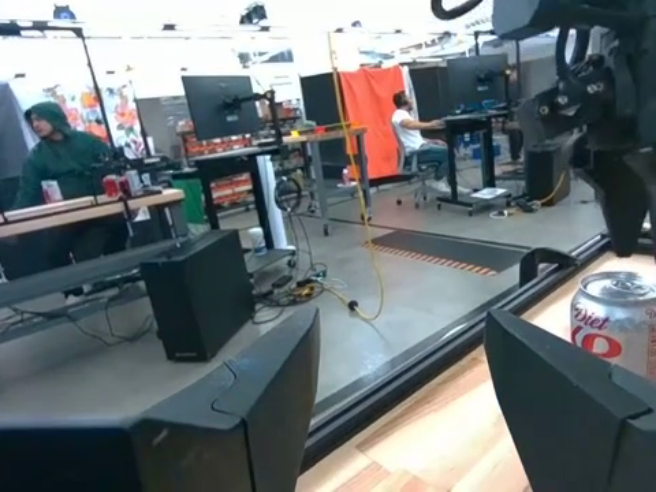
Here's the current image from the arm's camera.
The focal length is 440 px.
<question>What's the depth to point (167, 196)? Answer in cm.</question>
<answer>251.5 centimetres</answer>
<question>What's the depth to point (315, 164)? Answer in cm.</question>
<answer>477.0 centimetres</answer>
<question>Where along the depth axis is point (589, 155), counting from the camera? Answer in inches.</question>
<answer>13.1 inches</answer>
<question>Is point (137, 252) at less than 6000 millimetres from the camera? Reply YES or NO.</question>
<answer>YES</answer>
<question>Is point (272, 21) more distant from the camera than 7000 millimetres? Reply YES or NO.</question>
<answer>NO</answer>
